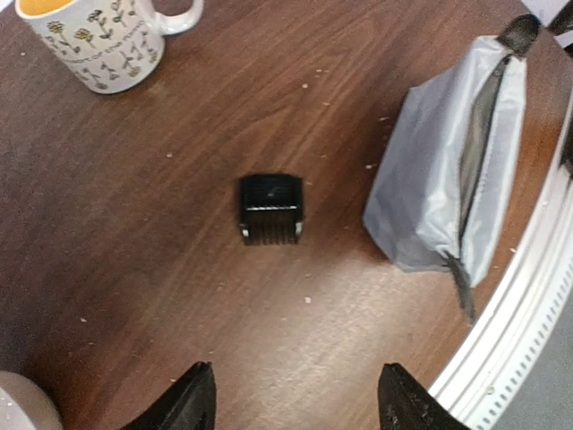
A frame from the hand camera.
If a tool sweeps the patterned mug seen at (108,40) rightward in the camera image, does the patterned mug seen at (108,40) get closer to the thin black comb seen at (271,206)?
Yes.
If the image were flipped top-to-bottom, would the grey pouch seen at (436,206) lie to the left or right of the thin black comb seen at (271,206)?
Right.
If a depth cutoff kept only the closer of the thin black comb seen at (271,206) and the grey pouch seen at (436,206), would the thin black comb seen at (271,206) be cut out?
Yes.
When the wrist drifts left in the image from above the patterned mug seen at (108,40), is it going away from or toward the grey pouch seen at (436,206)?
Away from.
